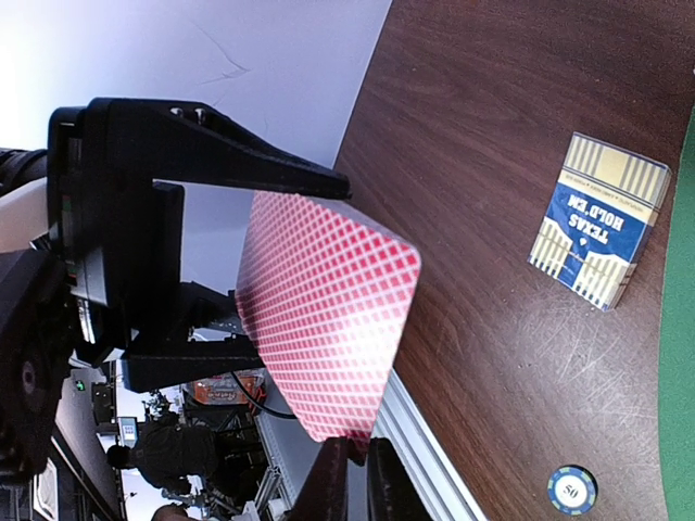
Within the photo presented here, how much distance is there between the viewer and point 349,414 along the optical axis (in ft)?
0.277

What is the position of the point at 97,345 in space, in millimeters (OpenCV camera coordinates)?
(-104, 36, 123)

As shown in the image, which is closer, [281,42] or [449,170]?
[449,170]

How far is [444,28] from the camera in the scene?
0.311 meters

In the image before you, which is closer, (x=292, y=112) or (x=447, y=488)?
(x=447, y=488)

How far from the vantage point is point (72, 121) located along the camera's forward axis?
8.6 centimetres

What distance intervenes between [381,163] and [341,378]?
13.84 inches

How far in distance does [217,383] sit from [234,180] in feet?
2.544

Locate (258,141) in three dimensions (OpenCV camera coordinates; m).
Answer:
(-0.037, -0.045, 0.136)

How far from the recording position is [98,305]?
0.117 meters

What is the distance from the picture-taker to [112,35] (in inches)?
13.02

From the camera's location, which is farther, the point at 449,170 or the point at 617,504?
the point at 449,170

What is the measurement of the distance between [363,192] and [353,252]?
36.6cm

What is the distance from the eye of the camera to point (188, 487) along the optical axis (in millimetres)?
2144

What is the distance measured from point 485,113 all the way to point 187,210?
0.451 metres

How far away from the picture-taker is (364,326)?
0.263ft

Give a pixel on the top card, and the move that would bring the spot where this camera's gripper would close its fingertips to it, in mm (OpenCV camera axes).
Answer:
(326, 309), offset (-8, -41, 1)

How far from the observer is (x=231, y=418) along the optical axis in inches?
117.71
